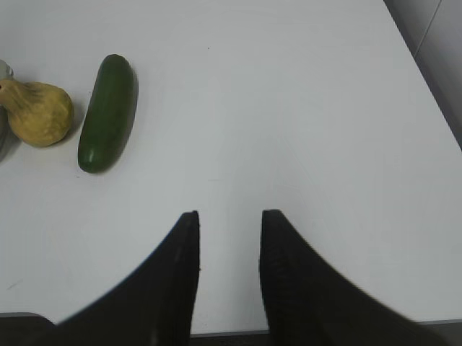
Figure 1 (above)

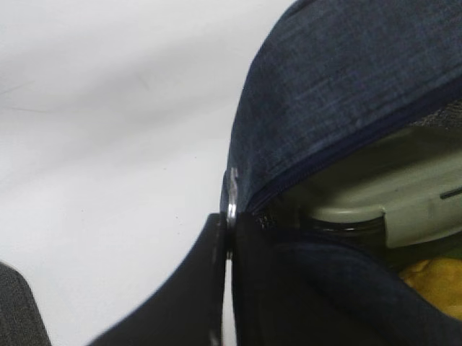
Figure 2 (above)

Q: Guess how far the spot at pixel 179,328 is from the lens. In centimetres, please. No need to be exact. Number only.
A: 6
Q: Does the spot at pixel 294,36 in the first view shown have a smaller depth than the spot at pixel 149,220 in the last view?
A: No
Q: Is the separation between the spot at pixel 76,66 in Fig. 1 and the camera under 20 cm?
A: No
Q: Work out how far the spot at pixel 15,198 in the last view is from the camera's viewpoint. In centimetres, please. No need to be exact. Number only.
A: 30
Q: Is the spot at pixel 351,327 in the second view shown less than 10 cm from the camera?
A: Yes
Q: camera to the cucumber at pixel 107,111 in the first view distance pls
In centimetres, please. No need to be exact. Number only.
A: 41
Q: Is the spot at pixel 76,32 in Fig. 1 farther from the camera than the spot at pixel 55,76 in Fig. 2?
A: Yes
